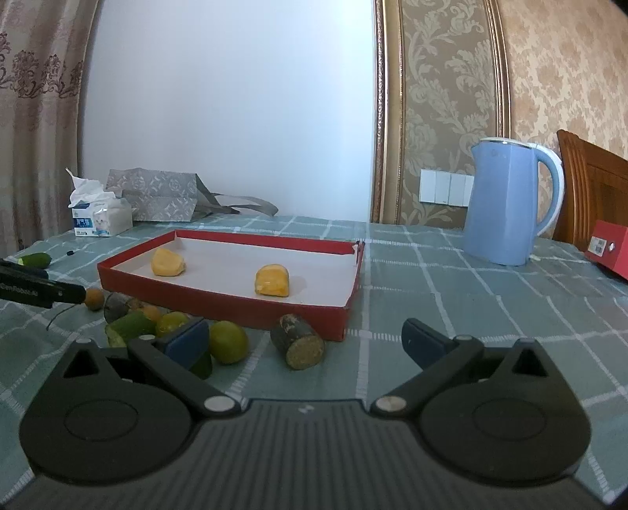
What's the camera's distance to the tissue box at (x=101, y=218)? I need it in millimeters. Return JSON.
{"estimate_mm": 529}
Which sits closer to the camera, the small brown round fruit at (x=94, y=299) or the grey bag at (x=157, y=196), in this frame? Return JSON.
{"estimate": "small brown round fruit"}
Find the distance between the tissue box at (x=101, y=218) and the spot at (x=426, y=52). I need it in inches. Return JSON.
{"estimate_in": 36.6}
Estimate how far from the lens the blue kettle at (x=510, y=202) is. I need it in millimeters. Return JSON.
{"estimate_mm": 434}
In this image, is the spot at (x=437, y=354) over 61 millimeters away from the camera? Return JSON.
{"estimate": true}
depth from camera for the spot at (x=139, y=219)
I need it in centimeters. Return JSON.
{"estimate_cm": 63.7}
